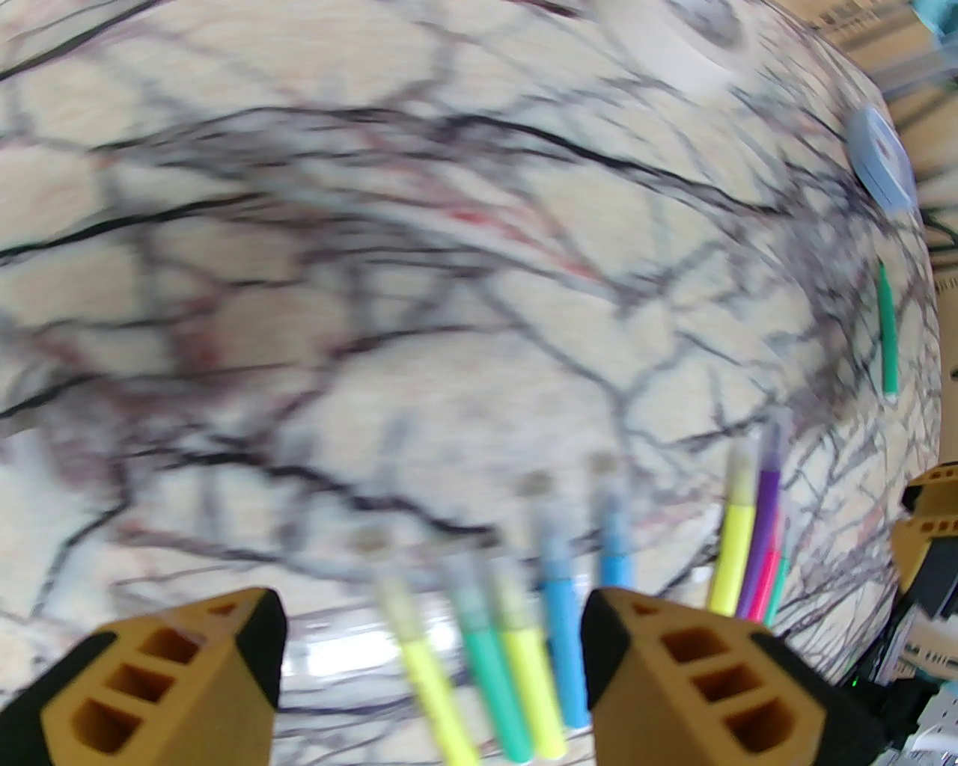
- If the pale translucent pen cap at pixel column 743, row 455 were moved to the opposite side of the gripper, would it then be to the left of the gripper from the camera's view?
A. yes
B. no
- A
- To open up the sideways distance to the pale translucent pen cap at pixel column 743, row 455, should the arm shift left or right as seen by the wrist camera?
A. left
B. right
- A
